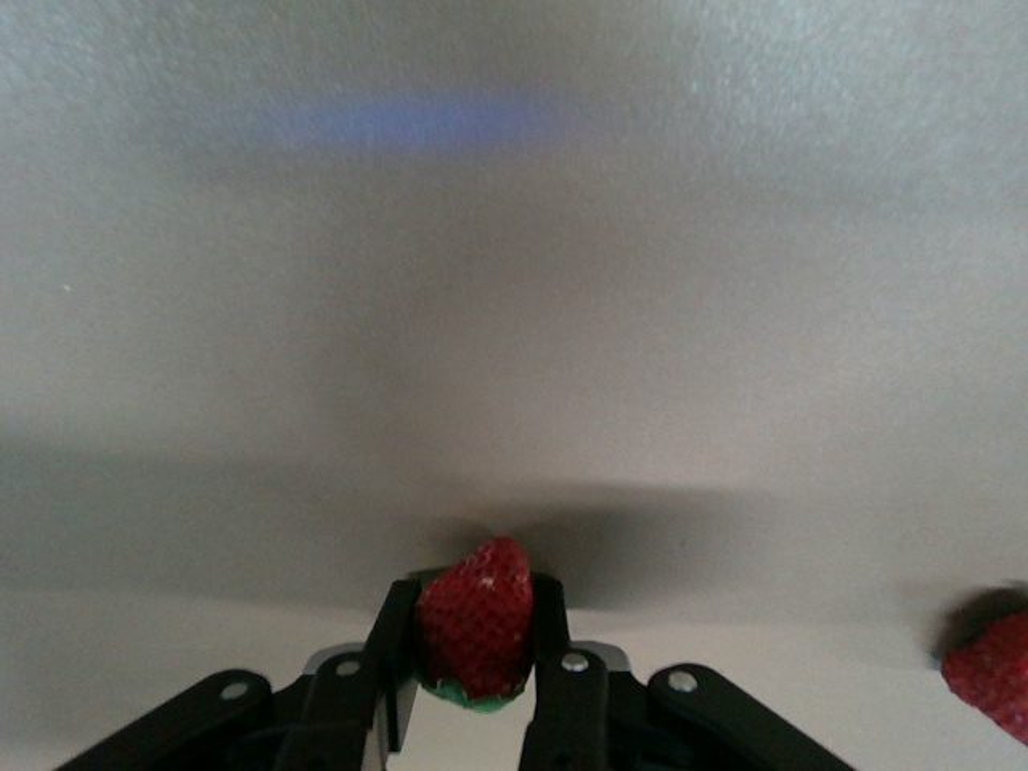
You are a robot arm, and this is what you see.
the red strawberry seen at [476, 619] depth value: 13.2 cm
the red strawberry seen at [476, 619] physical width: 2.6 cm
